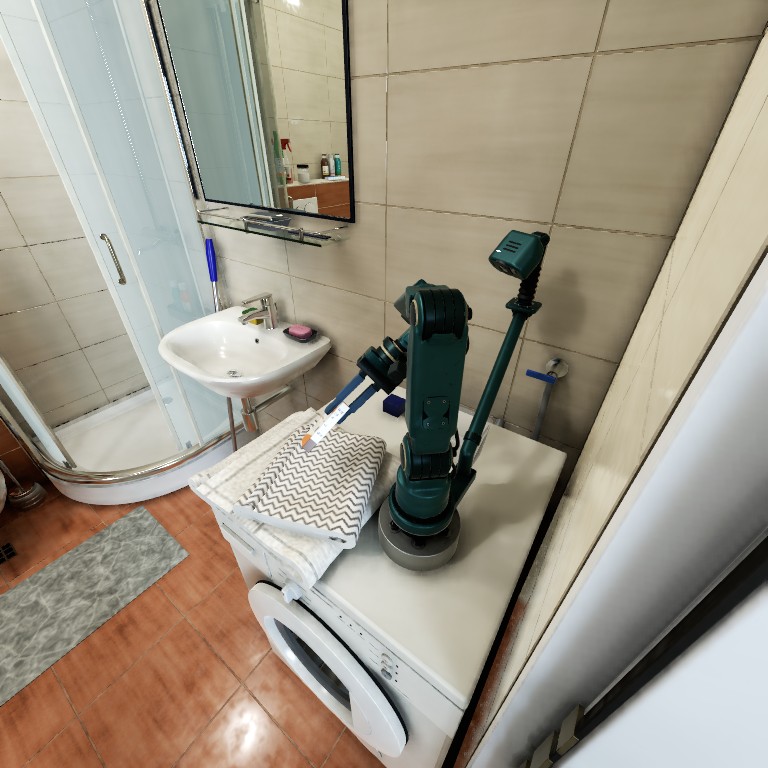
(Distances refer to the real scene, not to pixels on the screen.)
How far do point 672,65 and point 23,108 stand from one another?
2.263 meters

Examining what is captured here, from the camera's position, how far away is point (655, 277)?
2.277ft

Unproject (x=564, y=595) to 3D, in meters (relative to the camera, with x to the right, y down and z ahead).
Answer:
(0.134, 0.157, 0.267)

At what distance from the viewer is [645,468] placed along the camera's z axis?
17.9cm

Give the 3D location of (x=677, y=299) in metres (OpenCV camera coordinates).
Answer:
(0.241, -0.069, 0.294)

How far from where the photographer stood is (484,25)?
672 mm

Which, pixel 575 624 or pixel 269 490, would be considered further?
pixel 269 490

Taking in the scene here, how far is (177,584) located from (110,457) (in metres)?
0.836

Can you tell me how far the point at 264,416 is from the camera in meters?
1.951

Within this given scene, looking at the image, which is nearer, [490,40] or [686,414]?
[686,414]

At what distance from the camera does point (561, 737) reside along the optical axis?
290mm

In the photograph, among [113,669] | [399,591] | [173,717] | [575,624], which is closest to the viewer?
[575,624]

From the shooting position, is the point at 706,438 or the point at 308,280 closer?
the point at 706,438

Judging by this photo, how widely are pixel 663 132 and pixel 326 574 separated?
0.933m

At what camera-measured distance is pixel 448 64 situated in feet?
2.404

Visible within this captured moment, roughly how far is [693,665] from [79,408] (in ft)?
8.619

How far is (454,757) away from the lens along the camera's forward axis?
1.026 metres

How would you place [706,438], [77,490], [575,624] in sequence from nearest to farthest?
[706,438]
[575,624]
[77,490]

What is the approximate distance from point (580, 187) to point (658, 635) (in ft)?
2.477

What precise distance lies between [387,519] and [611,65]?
862mm

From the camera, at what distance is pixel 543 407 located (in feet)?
2.973

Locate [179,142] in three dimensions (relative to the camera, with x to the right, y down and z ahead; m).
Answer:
(-0.728, -0.860, 1.278)

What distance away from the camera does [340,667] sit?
0.648 m
